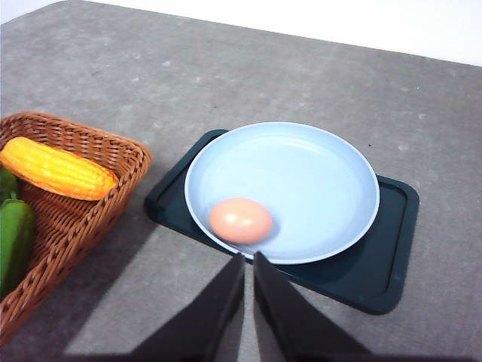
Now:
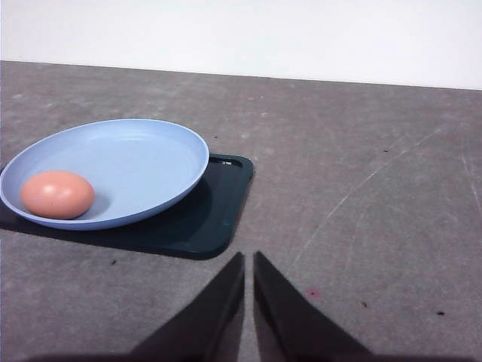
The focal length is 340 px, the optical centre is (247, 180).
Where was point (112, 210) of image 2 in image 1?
[282, 239]
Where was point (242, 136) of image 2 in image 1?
[399, 147]
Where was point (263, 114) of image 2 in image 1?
[420, 115]
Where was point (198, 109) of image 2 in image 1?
[346, 101]
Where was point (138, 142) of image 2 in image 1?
[294, 149]
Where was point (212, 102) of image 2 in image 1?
[360, 90]
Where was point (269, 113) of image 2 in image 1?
[428, 115]
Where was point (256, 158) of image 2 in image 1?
[418, 184]
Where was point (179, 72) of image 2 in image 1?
[319, 39]
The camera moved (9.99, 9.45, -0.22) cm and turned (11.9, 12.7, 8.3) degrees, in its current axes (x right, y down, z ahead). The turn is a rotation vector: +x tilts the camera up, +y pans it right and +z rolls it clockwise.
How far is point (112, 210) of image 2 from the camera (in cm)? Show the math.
In image 1: (282, 239)
Lens distortion: small
Corrected for the turn = (282, 239) rotated by (-11.9, -12.7, -8.3) degrees = (220, 315)
Parallax in x = 220 - 112 = 108 px
Pixels from centre = 220 - 247 = -27 px
Depth = (focal length · move right - pixels from centre · move ahead) / parallax = (340 · 9.99 - (-27) · (-0.22)) / 108 = (3396.6 - 5.94) / 108 = 3390.66 / 108 = 31.4 cm
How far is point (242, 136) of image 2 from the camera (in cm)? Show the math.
In image 1: (399, 147)
Lens distortion: small
Corrected for the turn = (399, 147) rotated by (-11.9, -12.7, -8.3) degrees = (314, 203)
Parallax in x = 314 - 242 = 72 px
Pixels from centre = 314 - 247 = 67 px
Depth = (focal length · move right - pixels from centre · move ahead) / parallax = (340 · 9.99 - 67 · (-0.22)) / 72 = (3396.6 - (-14.74)) / 72 = 3411.34 / 72 = 47.4 cm
